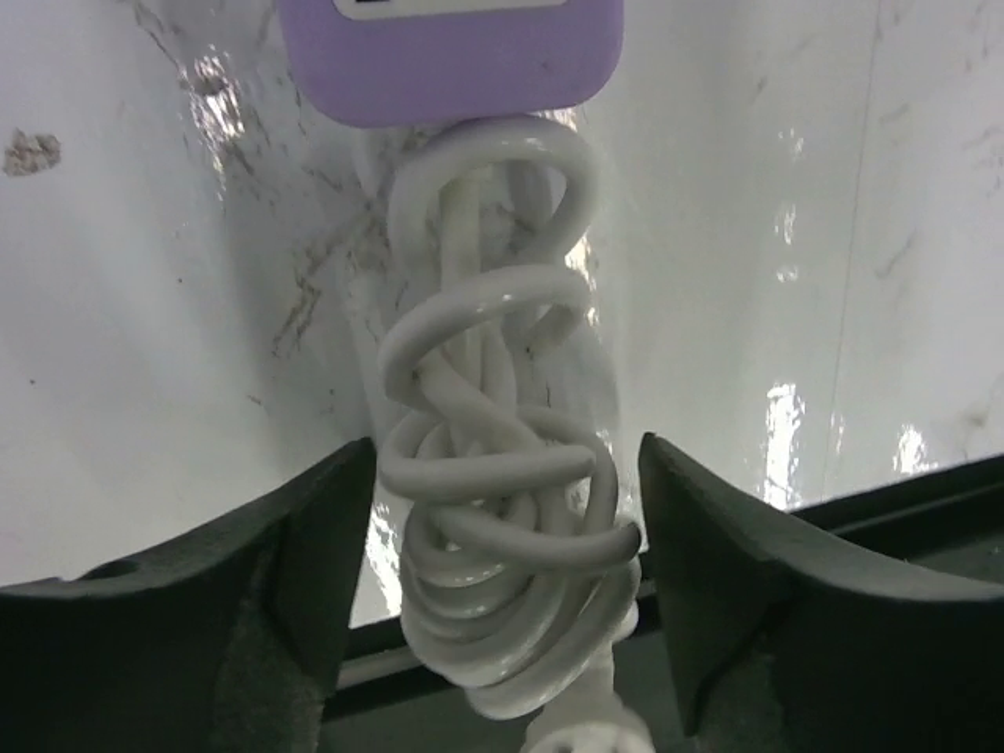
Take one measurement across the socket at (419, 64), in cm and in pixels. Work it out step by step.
True size ≈ 4.7 cm
Edges: (291, 64), (617, 64)
Size in the image = 617 − 291 = 326 px
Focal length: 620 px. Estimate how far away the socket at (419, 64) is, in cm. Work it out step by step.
Distance = focal length × true size / size in the image = 620 × 4.7 / 326 = 8.9 cm
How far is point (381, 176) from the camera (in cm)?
12.3
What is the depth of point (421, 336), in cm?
10.6
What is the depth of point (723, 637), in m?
0.09
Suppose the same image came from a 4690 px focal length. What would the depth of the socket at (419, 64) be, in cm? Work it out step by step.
Distance = focal length × true size / size in the image = 4690 × 4.7 / 326 = 67.6 cm
